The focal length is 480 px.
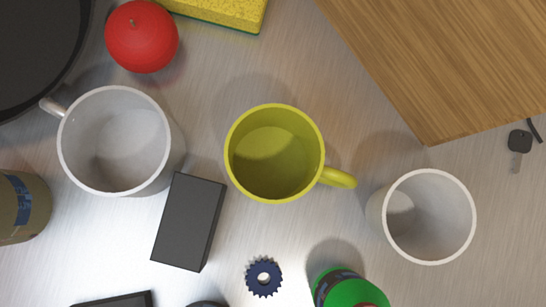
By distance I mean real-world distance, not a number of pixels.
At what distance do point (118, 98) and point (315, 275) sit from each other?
239 mm

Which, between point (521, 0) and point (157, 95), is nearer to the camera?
point (521, 0)

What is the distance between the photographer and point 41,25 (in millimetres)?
456

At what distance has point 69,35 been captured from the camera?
17.96 inches

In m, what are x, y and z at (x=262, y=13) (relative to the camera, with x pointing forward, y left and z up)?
(0.444, 0.009, 0.131)

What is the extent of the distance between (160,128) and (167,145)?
0.087 metres

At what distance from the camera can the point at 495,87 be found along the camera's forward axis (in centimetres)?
30.1

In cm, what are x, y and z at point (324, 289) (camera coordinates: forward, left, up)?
(39.6, -4.3, -11.3)

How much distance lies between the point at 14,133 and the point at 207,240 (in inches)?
8.61

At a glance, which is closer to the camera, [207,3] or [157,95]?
[207,3]

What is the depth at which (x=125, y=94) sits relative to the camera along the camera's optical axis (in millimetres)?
389

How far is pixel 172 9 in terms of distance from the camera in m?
0.454

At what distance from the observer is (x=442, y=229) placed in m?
0.399

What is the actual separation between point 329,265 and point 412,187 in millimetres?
107

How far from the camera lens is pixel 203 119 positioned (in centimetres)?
45.8

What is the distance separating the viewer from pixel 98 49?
1.509ft

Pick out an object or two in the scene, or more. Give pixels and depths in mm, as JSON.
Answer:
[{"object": "key", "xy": [519, 146], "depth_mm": 465}, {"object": "mug", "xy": [278, 155], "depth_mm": 453}, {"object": "gear", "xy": [267, 286], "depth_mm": 433}, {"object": "block", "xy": [188, 222], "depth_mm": 388}]

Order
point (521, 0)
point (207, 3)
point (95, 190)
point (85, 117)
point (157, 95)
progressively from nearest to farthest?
point (521, 0) < point (95, 190) < point (85, 117) < point (207, 3) < point (157, 95)
